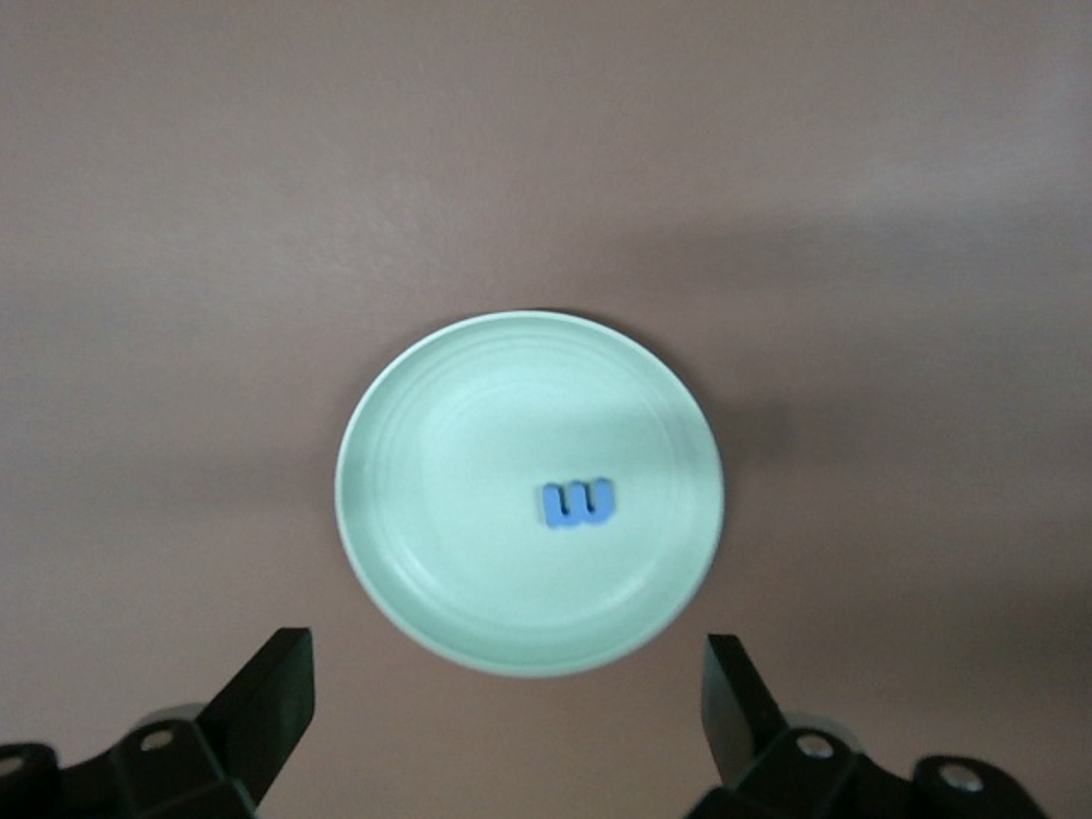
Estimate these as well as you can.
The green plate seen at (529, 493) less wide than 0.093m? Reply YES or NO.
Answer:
NO.
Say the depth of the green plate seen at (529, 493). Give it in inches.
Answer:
Approx. 14.2in.
